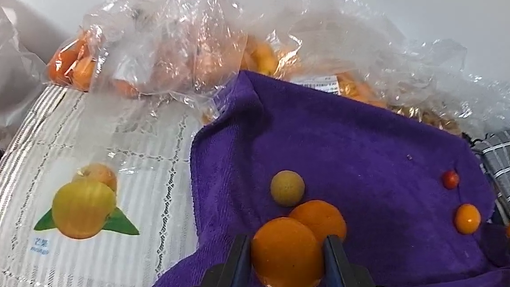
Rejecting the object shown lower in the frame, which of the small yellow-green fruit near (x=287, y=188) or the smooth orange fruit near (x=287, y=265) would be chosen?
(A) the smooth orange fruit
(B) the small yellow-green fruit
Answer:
B
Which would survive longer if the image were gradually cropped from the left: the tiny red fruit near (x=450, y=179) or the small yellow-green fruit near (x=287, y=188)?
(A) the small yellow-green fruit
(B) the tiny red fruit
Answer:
B
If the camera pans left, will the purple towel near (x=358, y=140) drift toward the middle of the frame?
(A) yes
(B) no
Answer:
B
